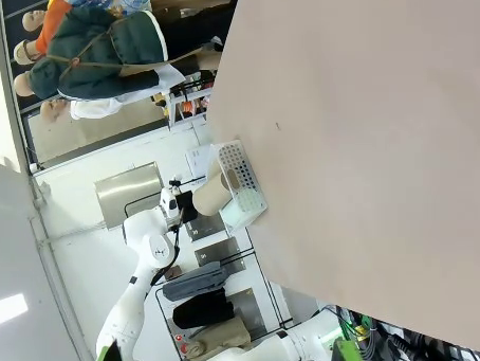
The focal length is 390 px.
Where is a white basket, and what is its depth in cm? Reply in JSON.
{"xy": [246, 204], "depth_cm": 92.3}
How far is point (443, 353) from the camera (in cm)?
61.9
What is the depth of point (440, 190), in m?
0.338
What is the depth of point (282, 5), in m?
0.480
